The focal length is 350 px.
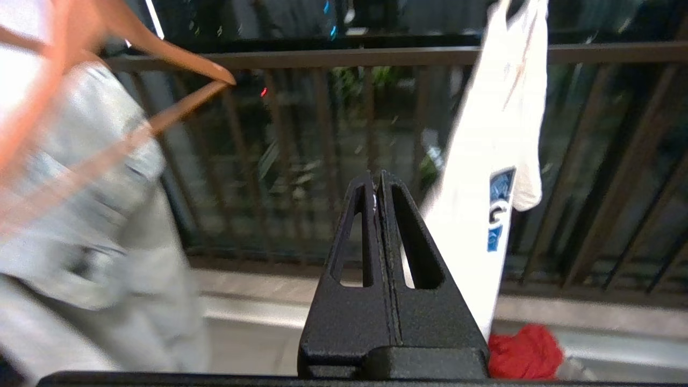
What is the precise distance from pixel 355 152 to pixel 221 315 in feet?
3.208

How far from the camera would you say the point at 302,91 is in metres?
0.944

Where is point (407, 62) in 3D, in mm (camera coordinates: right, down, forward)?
(155, -319, 827)

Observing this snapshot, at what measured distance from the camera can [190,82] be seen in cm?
98.3

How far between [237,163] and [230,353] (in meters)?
0.800

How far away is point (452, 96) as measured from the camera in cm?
88.4

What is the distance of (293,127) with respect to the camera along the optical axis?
3.340ft

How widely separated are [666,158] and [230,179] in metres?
1.239

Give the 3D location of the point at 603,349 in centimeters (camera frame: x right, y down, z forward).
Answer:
(93.5, 54.1, 123.0)

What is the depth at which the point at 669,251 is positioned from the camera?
3.418 feet

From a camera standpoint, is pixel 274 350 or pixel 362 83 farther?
pixel 274 350

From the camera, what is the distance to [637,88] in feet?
2.617

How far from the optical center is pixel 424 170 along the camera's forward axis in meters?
1.035

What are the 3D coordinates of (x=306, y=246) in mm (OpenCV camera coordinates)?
(-130, 184, 1315)

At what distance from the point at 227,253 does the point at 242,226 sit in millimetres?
194

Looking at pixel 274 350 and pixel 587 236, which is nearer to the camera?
pixel 587 236

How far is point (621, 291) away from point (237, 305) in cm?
139.8

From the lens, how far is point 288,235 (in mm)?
1298

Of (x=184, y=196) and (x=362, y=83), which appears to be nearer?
(x=362, y=83)

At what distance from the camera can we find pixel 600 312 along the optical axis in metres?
1.144

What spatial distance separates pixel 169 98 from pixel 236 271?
2.355 feet
